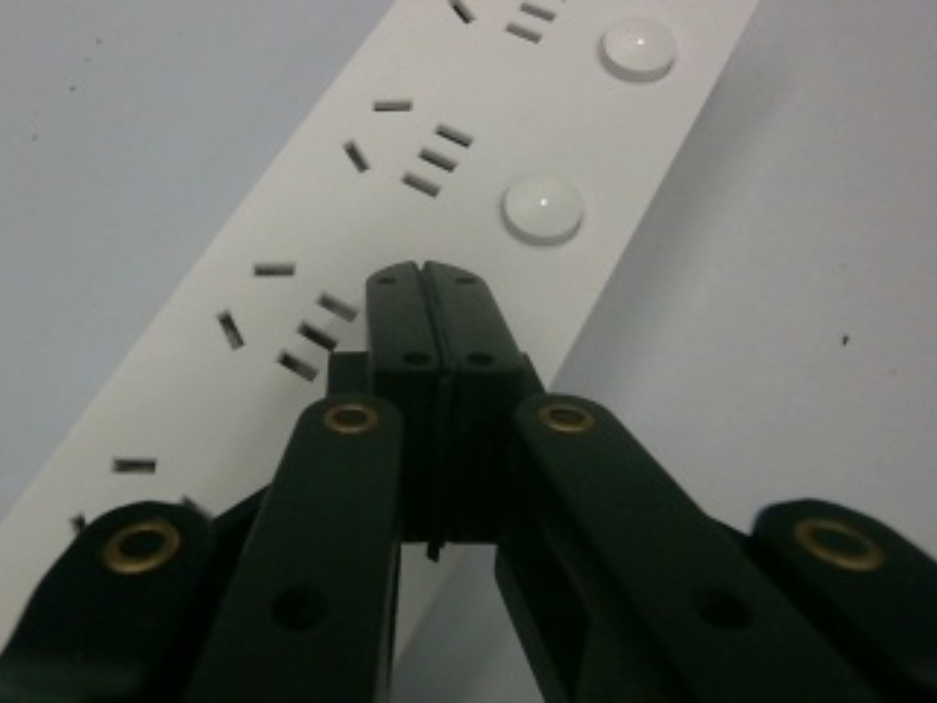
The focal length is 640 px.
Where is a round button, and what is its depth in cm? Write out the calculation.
Location: (639, 42)
Endpoints: (601, 49), (674, 49)
Apparent size = 674 - 601 = 73 px
Physical size ~ 1.4 cm
Distance from the camera = focal length * physical size / apparent size = 640 * 1.4 / 73 = 12.3 cm
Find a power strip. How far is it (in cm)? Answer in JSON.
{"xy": [478, 153], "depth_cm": 12.3}
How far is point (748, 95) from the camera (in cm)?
16.0
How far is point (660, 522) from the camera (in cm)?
6.0
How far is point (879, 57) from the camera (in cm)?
16.0
